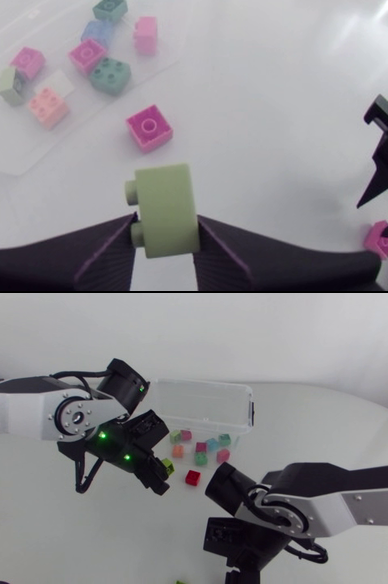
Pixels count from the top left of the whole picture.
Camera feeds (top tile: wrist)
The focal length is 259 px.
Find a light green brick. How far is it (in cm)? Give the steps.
Pixel: (165, 208)
Endpoints: (155, 166), (168, 255)
Span in pixels = sqrt((168 - 155)**2 + (255 - 166)**2) = 90 px
Actual span ~ 3.3 cm
Distance = focal length * actual span / span in pixels = 259 * 3.3 / 90 = 9.5 cm
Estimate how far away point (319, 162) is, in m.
0.238
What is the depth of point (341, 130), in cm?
25.0
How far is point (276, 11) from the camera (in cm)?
31.4
